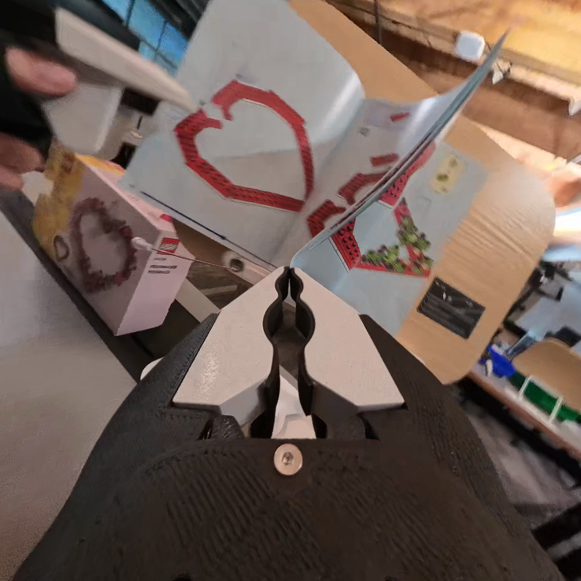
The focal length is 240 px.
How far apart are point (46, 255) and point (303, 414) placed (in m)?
0.40

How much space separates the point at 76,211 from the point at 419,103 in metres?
0.37

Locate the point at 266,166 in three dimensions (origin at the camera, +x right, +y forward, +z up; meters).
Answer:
(-0.020, 0.201, 0.102)

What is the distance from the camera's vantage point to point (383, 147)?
196mm

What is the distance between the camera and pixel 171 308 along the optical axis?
37.3cm

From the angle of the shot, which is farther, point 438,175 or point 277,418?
point 277,418

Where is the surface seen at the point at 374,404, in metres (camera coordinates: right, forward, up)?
(0.022, 0.064, -0.030)

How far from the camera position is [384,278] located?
0.21 m

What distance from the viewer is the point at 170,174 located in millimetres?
197

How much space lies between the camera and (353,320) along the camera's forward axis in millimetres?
93

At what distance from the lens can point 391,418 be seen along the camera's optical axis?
0.201 feet

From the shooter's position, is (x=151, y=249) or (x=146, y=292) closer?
(x=151, y=249)

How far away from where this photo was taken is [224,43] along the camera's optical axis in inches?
7.31

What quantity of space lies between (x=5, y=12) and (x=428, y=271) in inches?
11.17

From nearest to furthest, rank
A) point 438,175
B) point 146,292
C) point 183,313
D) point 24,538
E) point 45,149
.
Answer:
1. point 24,538
2. point 45,149
3. point 438,175
4. point 146,292
5. point 183,313

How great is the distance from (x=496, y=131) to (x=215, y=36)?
4549 millimetres

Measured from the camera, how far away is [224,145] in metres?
0.20

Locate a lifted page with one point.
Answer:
(440,132)
